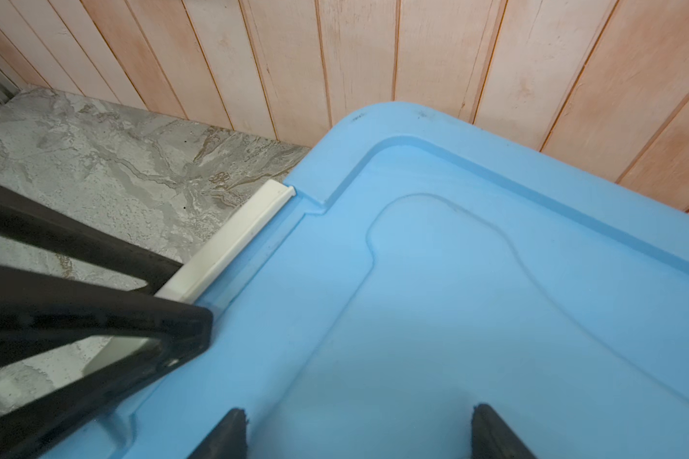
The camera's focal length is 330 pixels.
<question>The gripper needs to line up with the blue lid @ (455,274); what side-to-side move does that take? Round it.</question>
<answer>Right 4 cm.</answer>
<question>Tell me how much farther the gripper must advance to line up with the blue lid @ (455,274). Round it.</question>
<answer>~4 cm.</answer>
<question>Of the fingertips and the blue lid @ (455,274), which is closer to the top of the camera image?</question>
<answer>The blue lid @ (455,274).</answer>
